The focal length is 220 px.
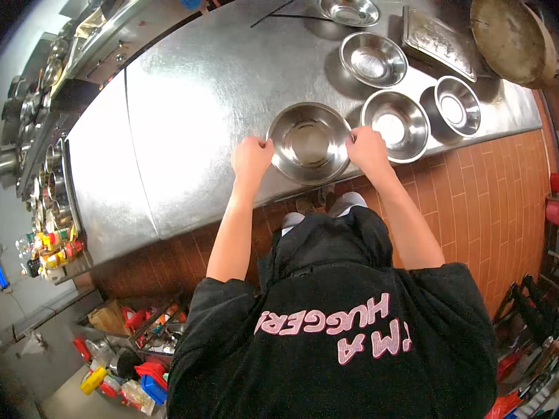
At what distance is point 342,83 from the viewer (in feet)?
1.714

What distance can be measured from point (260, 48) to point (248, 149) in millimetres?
388

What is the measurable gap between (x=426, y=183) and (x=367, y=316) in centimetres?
139.0

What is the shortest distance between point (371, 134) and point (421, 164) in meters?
1.202

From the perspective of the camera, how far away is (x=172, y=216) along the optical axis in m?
0.641

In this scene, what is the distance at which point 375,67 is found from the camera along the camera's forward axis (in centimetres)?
49.9

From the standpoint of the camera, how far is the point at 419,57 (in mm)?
427

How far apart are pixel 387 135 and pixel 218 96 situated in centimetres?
49.3

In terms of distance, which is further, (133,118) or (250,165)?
(133,118)

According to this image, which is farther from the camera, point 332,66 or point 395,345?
point 332,66

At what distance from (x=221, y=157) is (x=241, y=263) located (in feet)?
1.098

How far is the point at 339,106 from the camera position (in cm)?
51.9

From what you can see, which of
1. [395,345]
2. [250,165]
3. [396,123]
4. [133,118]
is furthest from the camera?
[133,118]

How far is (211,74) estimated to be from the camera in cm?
55.2

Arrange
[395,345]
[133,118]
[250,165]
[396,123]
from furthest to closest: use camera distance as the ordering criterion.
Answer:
[133,118] → [396,123] → [250,165] → [395,345]

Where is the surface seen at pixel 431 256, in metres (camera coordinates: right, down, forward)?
(0.270, 0.080, 0.306)

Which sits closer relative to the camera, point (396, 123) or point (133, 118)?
point (396, 123)

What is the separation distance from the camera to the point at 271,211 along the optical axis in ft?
4.758

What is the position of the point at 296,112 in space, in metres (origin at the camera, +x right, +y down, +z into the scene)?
(0.038, -0.221, 0.454)

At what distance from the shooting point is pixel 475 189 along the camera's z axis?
3.753 ft

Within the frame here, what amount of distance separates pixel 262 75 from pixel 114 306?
2.531m

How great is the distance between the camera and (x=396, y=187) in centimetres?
32.9

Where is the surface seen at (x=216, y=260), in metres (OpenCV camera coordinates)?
(-0.120, 0.096, 0.385)
